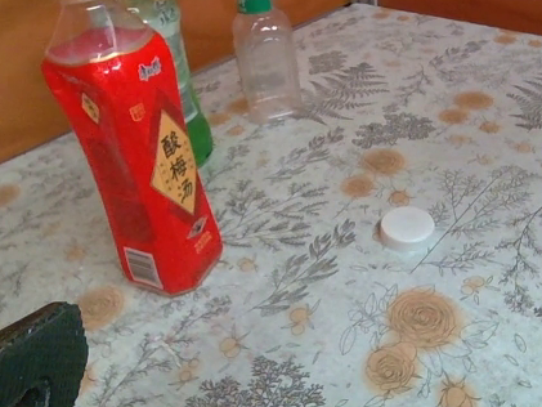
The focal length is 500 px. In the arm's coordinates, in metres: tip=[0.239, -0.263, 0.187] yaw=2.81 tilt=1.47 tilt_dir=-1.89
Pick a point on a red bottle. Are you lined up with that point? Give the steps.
Red bottle: pixel (110, 72)
Spot straight below the gripper: below the picture
Offset right in the picture ≈ -0.109 m
Offset up in the picture ≈ 0.174 m
Picture right, in the arm's axes = (cos(yaw), sin(yaw)) = (cos(2.81), sin(2.81)) = (-0.946, 0.326)
Picture up, in the arm's axes = (-sin(yaw), cos(yaw)) = (-0.326, -0.946)
Move = offset right × picture right + offset up × picture up = -0.109 × (-0.946, 0.326) + 0.174 × (-0.326, -0.946) = (0.046, -0.200) m
New position = tip + move = (0.239, -0.263) + (0.046, -0.200) = (0.285, -0.463) m
Distance to move = √(0.046² + (-0.200)²) = 0.205 m
Lined up (within 0.02 m)? 0.205 ≥ 0.02, so no
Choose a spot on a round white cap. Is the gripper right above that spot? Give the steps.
Round white cap: pixel (407, 227)
Spot straight below the gripper: below the picture
Offset right in the picture ≈ 0.048 m
Offset up in the picture ≈ 0.220 m
Picture right, in the arm's axes = (cos(yaw), sin(yaw)) = (cos(2.81), sin(2.81)) = (-0.946, 0.326)
Picture up, in the arm's axes = (-sin(yaw), cos(yaw)) = (-0.326, -0.946)
Move = offset right × picture right + offset up × picture up = 0.048 × (-0.946, 0.326) + 0.220 × (-0.326, -0.946) = (-0.117, -0.192) m
New position = tip + move = (0.239, -0.263) + (-0.117, -0.192) = (0.122, -0.455) m
Distance to move = √((-0.117)² + (-0.192)²) = 0.225 m
Lined up (within 0.02 m)? 0.225 ≥ 0.02, so no
